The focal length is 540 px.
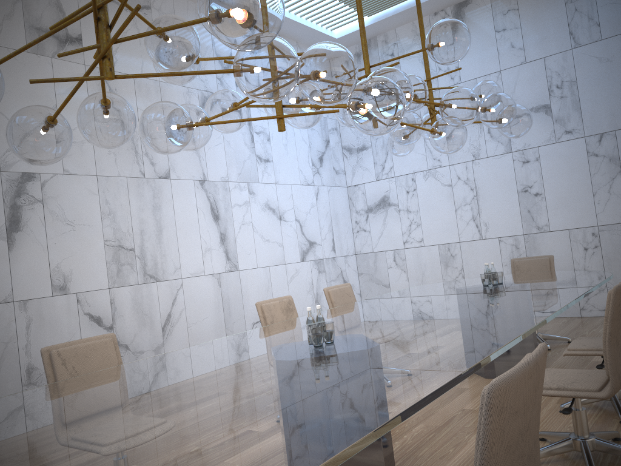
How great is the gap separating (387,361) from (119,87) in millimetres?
5235

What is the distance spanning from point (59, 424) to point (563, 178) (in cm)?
742

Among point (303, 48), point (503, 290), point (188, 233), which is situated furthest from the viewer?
point (303, 48)

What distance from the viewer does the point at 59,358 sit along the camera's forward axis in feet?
10.5

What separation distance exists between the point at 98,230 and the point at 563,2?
6.91 meters

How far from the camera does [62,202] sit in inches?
220

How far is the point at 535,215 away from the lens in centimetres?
793

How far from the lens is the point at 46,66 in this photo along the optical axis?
5.64 metres

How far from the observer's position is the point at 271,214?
26.8 ft

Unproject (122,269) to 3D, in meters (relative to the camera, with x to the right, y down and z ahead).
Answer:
(-2.11, 0.41, 6.04)

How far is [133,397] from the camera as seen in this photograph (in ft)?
7.47

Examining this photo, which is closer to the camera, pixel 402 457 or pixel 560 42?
pixel 402 457

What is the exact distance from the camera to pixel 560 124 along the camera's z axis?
25.1 feet

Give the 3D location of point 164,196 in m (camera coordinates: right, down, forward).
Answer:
(-1.80, -0.45, 6.62)

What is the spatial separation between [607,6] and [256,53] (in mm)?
7000

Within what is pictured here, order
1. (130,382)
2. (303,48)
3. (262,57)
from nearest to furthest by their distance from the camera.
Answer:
(262,57) < (130,382) < (303,48)

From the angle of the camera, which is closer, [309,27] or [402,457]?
[402,457]

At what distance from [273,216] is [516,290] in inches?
173

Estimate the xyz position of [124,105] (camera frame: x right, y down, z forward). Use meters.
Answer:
(-0.92, -0.62, 2.65)

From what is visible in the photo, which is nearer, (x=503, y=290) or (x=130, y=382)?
(x=130, y=382)

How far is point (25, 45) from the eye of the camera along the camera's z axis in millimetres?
2164

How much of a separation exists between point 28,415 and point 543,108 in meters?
7.64

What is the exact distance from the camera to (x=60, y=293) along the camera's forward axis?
5.45 meters
